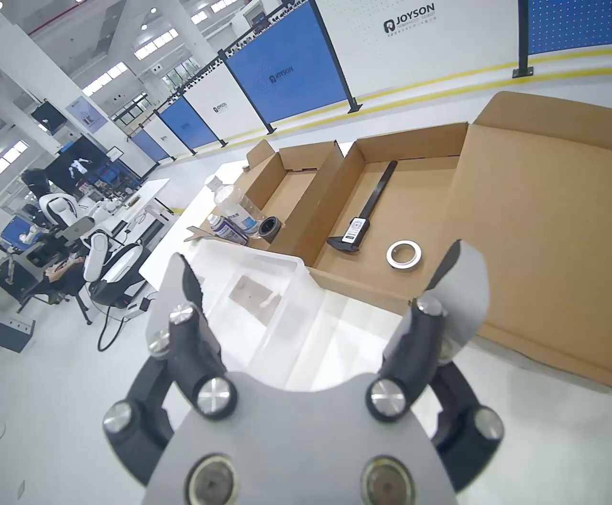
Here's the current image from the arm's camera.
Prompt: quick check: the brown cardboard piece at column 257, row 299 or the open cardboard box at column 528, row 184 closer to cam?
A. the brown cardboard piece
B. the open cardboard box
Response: B.

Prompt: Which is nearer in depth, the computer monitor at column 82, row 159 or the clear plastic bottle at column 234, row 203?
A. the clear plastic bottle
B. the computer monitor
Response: A.

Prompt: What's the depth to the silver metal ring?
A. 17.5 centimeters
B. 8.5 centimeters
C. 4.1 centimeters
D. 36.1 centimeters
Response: D.

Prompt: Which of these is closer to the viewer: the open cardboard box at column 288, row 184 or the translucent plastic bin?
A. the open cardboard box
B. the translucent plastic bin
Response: B.

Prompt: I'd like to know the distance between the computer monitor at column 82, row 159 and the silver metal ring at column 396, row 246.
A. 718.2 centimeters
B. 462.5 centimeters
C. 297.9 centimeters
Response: A.

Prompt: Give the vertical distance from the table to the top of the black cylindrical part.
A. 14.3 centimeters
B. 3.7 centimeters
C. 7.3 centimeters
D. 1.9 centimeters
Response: C.

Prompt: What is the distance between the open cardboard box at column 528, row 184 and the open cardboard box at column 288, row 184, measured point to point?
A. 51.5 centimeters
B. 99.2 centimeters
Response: A.

